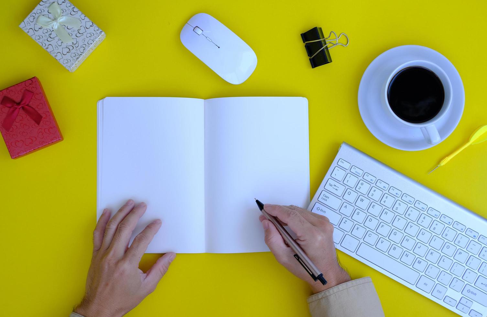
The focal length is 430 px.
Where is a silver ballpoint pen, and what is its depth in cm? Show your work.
Pixel: (294, 246)
Edge pixels: (254, 198), (324, 284)
Span in the image = sqrt((324 - 254)^2 + (284 - 198)^2) = 111 px
Actual span ≈ 14.2 cm
Distance = focal length * actual span / span in the image = 430 * 14.2 / 111 = 55.0 cm
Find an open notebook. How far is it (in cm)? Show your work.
Pixel: (203, 165)
Edge pixels: (98, 165), (308, 167)
Span in the image = sqrt((308 - 98)^2 + (167 - 165)^2) = 210 px
Actual span ≈ 29.2 cm
Distance = focal length * actual span / span in the image = 430 * 29.2 / 210 = 59.8 cm
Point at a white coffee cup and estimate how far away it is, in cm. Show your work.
Pixel: (447, 102)
Edge pixels: (411, 60), (433, 143)
Span in the image = sqrt((433 - 411)^2 + (143 - 60)^2) = 86 px
Actual span ≈ 10.7 cm
Distance = focal length * actual span / span in the image = 430 * 10.7 / 86 = 53.5 cm
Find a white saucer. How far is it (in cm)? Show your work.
Pixel: (381, 116)
Edge pixels: (362, 119), (458, 72)
Span in the image = sqrt((458 - 362)^2 + (119 - 72)^2) = 107 px
Actual span ≈ 14.4 cm
Distance = focal length * actual span / span in the image = 430 * 14.4 / 107 = 57.9 cm
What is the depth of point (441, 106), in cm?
54.0
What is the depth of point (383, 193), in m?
0.587
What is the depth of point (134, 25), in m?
0.613
